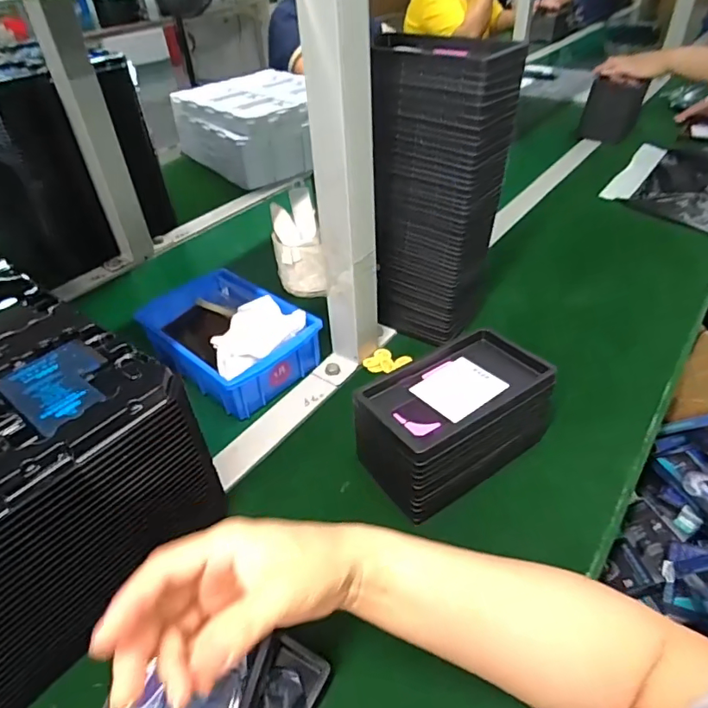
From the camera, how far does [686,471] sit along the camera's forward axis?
0.77 metres

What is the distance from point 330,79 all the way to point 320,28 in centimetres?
3.6

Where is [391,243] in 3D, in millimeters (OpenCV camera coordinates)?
(43, -128, 584)

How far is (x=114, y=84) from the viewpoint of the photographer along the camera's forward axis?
2.388 ft

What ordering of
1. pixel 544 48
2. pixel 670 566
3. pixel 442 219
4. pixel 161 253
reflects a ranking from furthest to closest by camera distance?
pixel 544 48 → pixel 161 253 → pixel 670 566 → pixel 442 219

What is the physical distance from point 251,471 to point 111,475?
0.16m

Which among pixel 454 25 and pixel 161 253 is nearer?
pixel 161 253

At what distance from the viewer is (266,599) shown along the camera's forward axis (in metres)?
0.25

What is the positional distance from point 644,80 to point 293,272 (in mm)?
1103

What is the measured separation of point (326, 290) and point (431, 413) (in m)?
0.19

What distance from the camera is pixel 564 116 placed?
5.044 feet

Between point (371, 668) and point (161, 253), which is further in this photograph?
point (161, 253)

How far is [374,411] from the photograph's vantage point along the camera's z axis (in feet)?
1.39

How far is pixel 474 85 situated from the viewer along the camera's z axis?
43.9 cm

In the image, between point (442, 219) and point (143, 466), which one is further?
point (442, 219)

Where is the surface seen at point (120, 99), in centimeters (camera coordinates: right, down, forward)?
(-34.1, -37.1, 74.0)

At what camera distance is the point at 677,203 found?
0.88m

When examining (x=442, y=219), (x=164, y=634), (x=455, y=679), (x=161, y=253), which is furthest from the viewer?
(x=161, y=253)

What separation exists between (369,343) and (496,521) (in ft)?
0.83

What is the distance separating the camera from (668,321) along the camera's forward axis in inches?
23.44

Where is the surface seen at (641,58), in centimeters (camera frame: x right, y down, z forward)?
(66.0, -67.8, 116.3)

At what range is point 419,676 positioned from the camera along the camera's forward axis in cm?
34.0
